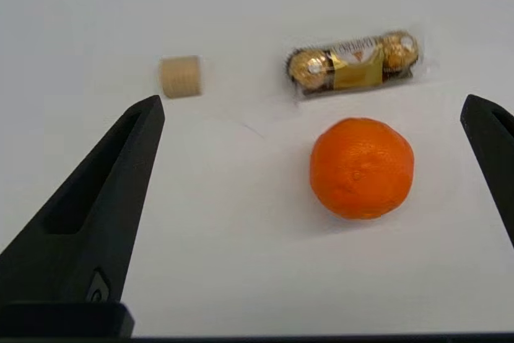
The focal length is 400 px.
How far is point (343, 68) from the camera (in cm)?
31.8
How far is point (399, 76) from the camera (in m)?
0.343
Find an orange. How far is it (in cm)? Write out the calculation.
Pixel: (361, 168)
Endpoints: (309, 168), (413, 168)
Apparent size = 413 − 309 = 104 px
Actual size ≈ 7.1 cm
Depth = focal length × actual size / apparent size = 400 × 7.1 / 104 = 27.3 cm
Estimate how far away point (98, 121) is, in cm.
34.6
